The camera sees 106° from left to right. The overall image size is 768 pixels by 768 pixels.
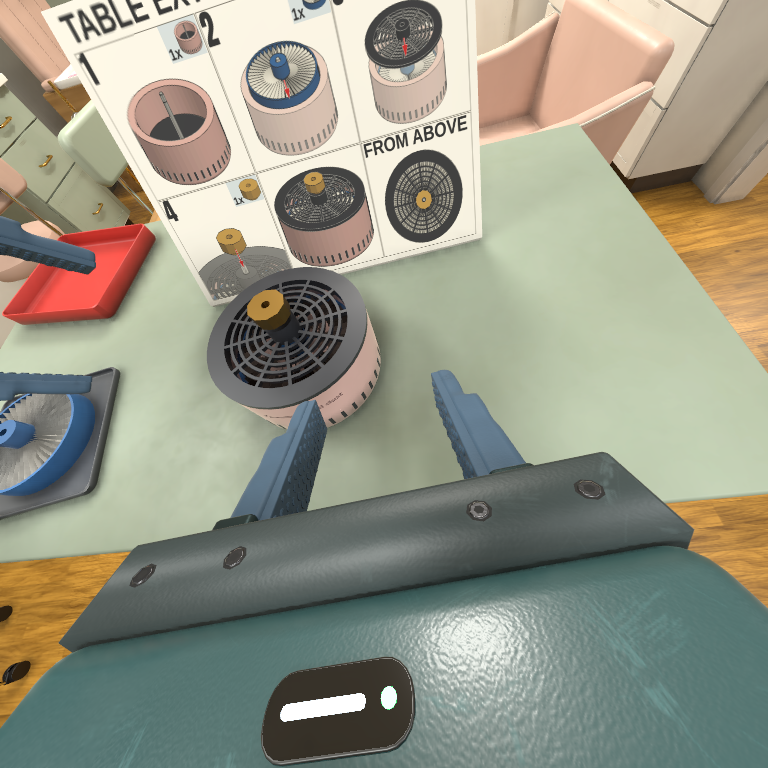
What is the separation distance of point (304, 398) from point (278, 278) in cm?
15.8

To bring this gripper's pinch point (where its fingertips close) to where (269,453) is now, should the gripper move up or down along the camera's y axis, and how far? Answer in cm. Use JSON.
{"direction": "down", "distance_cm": 1.8}

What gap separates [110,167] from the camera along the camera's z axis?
1032mm

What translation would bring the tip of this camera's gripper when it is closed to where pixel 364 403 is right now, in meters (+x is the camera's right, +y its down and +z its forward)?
(-0.019, 0.013, 0.185)

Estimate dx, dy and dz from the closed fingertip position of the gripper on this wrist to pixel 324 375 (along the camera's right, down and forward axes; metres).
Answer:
(-0.050, -0.017, 0.108)

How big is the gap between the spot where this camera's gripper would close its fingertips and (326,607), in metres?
0.109

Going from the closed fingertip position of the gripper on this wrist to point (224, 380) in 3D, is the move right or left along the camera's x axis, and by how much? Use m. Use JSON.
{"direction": "left", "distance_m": 0.150}

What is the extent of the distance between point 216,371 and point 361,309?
155 millimetres

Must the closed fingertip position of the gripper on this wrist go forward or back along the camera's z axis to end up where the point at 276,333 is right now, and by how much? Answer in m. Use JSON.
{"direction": "forward", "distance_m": 0.119}

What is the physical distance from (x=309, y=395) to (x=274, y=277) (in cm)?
16.1

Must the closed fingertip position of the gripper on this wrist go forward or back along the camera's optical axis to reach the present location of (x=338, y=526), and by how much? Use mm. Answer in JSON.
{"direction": "back", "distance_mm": 92}

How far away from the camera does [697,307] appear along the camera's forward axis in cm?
32.0

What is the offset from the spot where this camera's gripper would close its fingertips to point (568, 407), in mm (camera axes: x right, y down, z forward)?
(195, 15, 145)

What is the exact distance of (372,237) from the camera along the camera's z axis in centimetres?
40.4

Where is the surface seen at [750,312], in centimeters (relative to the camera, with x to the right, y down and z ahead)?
(141.7, -27.6, 111.1)

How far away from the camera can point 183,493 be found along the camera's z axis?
0.328m

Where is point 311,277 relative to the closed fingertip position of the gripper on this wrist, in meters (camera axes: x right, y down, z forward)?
(-0.076, -0.127, 0.165)

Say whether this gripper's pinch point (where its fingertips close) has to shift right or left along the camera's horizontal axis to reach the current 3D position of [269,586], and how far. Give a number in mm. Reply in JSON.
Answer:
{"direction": "left", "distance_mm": 17}

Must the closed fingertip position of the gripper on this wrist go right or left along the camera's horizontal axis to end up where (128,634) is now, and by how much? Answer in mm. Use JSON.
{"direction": "left", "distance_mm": 42}

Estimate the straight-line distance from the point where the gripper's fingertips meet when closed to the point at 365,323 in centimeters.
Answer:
14.3
